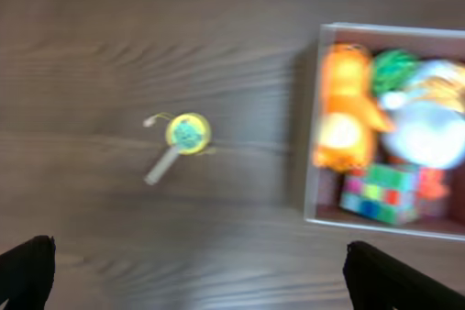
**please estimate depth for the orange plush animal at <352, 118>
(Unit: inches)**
Looks like 11.9 in.

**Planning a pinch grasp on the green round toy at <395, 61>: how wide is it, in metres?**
Just about 0.044 m.

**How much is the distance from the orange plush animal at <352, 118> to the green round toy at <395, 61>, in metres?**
Approximately 0.092 m.

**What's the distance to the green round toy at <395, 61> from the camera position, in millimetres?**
Maybe 327 mm.

